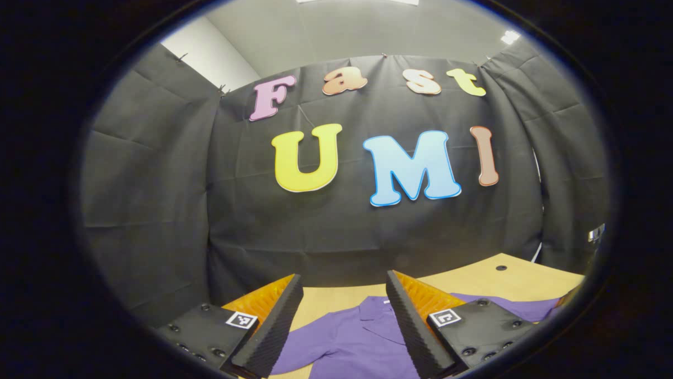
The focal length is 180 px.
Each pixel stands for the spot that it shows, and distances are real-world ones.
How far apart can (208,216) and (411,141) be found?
1.21m

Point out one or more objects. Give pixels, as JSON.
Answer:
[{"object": "wooden table", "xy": [488, 279]}, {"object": "purple long-sleeved shirt", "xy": [352, 346]}]

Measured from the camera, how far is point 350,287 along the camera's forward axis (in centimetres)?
65.6

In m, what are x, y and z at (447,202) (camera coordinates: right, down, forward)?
(0.459, 0.060, 0.632)

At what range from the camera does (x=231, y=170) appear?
0.90 meters

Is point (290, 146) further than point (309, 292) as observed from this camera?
Yes

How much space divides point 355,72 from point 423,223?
0.99 meters

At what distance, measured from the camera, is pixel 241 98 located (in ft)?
3.38

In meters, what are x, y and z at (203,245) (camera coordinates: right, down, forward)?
(-0.804, 0.372, 0.799)

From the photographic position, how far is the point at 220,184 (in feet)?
2.95

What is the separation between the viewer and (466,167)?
0.62 metres

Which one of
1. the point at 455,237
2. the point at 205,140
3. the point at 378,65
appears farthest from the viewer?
the point at 205,140

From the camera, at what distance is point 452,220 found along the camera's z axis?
24.63 inches

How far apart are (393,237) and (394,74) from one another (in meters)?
0.96

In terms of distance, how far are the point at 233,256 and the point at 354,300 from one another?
2.319ft

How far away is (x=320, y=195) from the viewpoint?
29.85 inches

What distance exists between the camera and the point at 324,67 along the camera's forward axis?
3.007 feet
